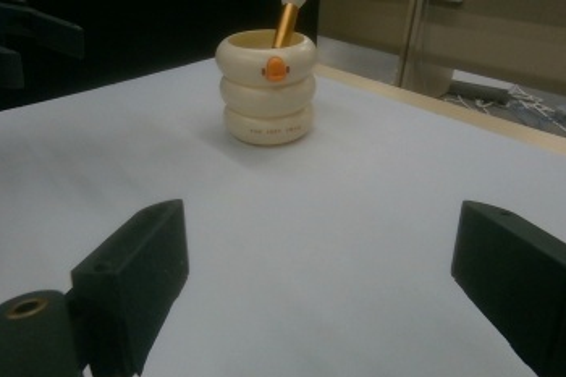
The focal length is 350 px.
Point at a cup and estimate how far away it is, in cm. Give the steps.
Pixel: (267, 86)
Edge pixels: (220, 87), (314, 87)
Size in the image = 314 - 220 = 94 px
Real size: about 9.7 cm
Distance = focal length * real size / size in the image = 350 * 9.7 / 94 = 36.1 cm
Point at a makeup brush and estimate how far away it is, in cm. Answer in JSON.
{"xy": [282, 39], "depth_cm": 36.4}
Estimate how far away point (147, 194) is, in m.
0.313
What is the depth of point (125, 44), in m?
0.664
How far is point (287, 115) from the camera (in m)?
0.359
